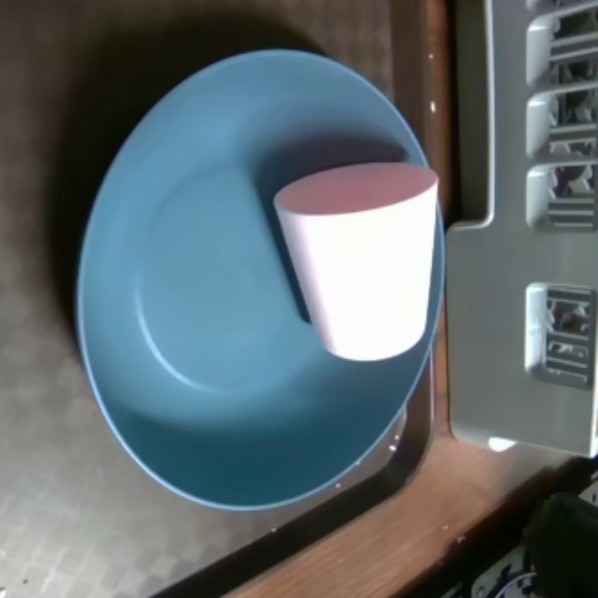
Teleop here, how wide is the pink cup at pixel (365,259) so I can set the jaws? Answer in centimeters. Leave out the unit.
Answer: 6.6
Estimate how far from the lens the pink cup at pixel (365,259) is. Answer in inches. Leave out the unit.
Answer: 10.1
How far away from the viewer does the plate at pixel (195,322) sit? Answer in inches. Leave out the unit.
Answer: 11.3
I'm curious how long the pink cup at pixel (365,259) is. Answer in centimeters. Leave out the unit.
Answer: 9.6
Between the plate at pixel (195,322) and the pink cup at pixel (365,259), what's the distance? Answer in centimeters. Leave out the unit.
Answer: 8.8
